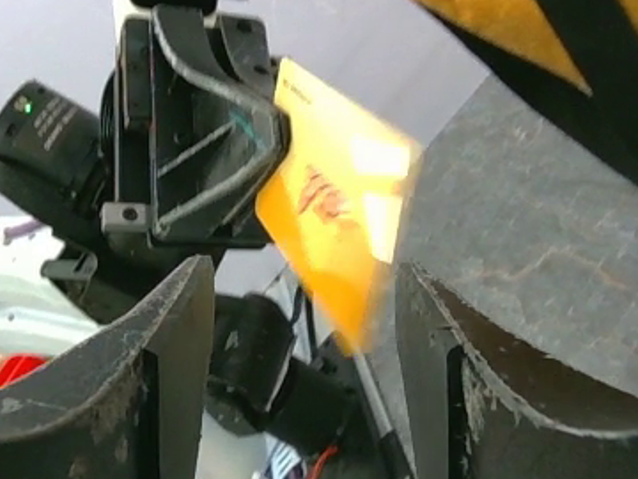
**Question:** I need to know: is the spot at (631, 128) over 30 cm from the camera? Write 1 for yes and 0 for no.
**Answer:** 1

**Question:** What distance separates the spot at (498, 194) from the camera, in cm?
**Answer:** 57.7

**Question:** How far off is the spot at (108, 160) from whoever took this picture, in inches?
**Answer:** 13.5

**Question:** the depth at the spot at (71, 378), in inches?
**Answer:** 3.4

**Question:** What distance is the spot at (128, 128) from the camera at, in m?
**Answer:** 0.283

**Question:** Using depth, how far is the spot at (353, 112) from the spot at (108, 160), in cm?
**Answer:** 20.0

